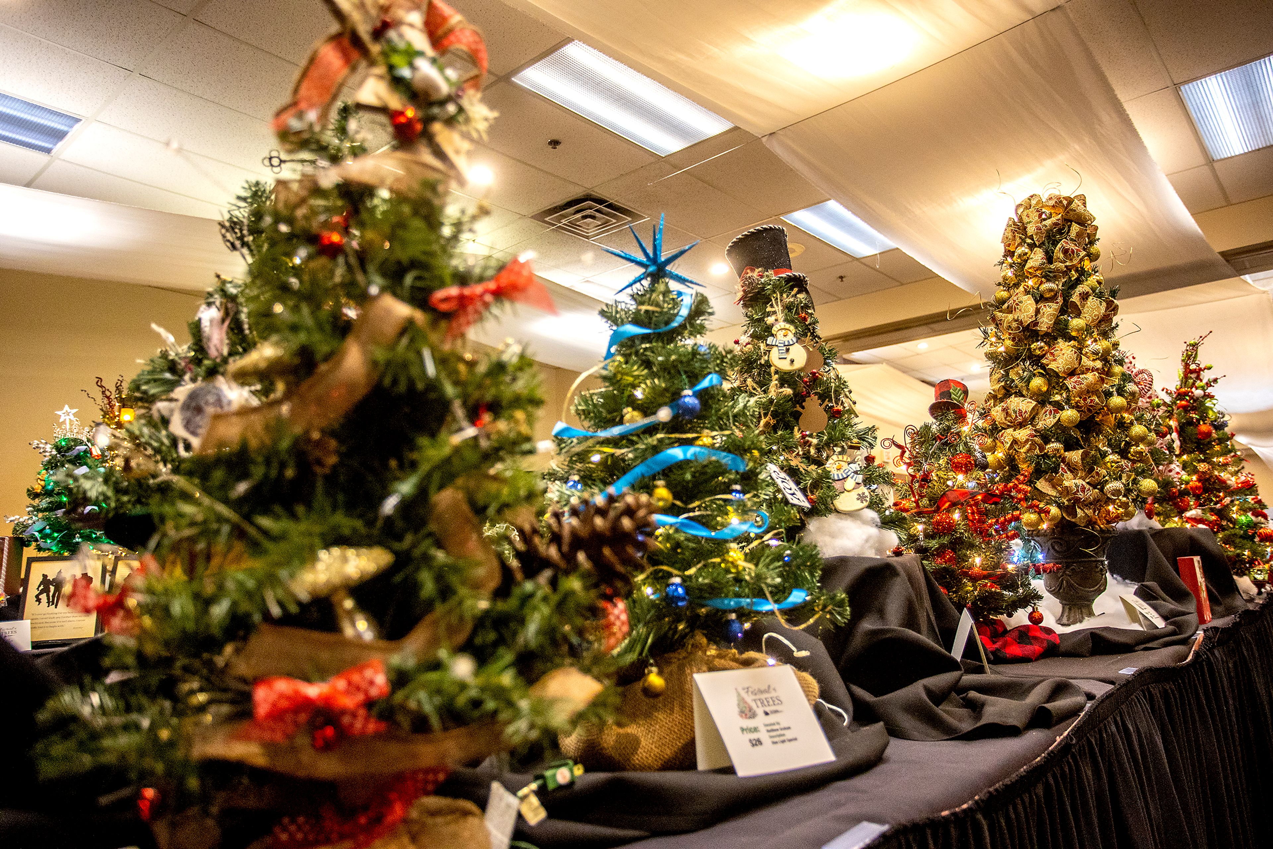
How far does the star tree topper at (653, 259) sit from the spot at (437, 510)?
Answer:
approximately 535 mm
Estimate the real-world distance between the white price card at (755, 722) and the metal urn planter at (1074, 569).
Answer:
approximately 1220 mm
whats closer to the camera the metal urn planter at (1074, 569) or the red bow at (318, 700)
Answer:
the red bow
How far is the spot at (1087, 304) from where the picture was taken?
Answer:
approximately 1775 mm
how about the white price card at (755, 722), is it farther than 1000 mm from the camera
Reply YES or NO.
Answer:
NO
checking depth order, the star tree topper at (653, 259) or the large pinecone at (591, 539) nearer the camera?
Answer:
the large pinecone
Tell me the distance between the camera and the spot at (667, 625).
Answer:
approximately 853 mm
